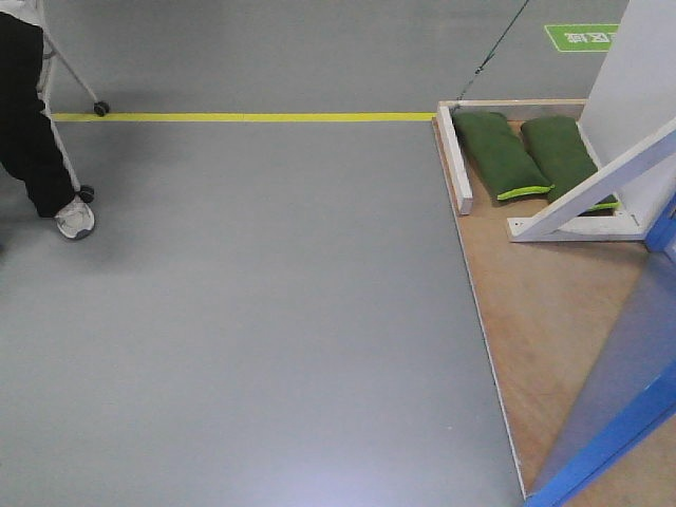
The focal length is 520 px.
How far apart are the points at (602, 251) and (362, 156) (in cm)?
88.7
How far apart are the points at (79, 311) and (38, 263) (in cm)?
24.7
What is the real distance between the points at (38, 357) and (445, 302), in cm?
116.1
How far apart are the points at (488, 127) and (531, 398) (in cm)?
103.1
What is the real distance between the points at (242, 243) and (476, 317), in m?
0.77
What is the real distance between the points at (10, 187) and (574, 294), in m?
1.96
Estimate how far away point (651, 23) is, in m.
1.53
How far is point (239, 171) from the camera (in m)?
1.91
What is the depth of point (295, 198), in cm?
183.5
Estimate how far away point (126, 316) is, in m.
1.55
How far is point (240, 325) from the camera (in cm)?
149.4
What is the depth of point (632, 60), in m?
1.65
